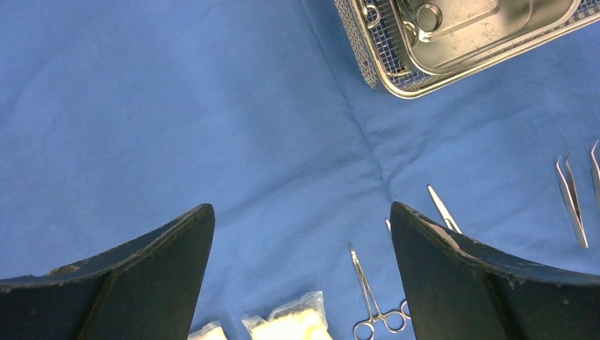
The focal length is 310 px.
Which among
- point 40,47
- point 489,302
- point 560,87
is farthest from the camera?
point 560,87

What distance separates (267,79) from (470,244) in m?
0.25

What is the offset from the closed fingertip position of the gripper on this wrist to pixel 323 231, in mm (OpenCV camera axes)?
(22, 47, 179)

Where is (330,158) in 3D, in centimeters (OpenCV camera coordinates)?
(2.7, -1.3, 31.5)

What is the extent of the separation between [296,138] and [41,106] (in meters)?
0.25

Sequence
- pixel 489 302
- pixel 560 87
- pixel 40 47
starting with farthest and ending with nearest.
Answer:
pixel 560 87 > pixel 40 47 > pixel 489 302

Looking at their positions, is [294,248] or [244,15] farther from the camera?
[294,248]

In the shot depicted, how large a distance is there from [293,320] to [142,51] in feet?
1.02

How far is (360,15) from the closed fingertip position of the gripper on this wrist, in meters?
0.16

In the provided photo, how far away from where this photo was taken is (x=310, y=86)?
30.1cm

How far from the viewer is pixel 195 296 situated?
12.1 centimetres

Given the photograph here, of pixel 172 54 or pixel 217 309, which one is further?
pixel 217 309

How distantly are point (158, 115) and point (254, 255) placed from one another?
173mm

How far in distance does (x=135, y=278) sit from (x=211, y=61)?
0.26 meters

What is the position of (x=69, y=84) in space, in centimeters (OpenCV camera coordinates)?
(-22.3, -8.2, 28.7)

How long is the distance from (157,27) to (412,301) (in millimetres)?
306

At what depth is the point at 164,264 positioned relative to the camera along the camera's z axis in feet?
0.31

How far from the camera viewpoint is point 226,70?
294mm

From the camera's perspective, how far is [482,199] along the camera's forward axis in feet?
1.09

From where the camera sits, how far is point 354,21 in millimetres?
240

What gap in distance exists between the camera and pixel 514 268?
70mm

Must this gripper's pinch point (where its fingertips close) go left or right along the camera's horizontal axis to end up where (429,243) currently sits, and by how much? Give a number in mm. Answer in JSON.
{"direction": "right", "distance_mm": 43}

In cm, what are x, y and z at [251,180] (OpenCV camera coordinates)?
(-5.4, 1.0, 31.4)

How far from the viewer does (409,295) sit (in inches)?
4.81

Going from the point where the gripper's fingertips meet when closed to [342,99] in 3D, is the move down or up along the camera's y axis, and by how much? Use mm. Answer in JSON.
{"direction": "up", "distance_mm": 90}

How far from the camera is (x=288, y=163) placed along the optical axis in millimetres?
313
